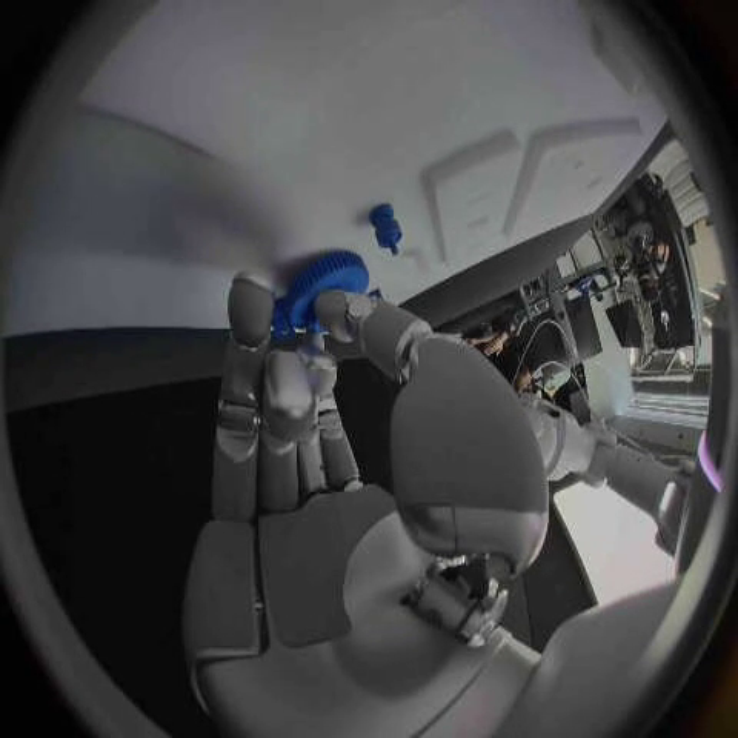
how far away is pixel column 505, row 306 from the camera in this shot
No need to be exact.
116 centimeters
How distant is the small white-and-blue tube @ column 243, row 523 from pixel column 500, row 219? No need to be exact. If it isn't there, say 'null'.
null
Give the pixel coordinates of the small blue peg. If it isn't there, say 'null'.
column 385, row 228
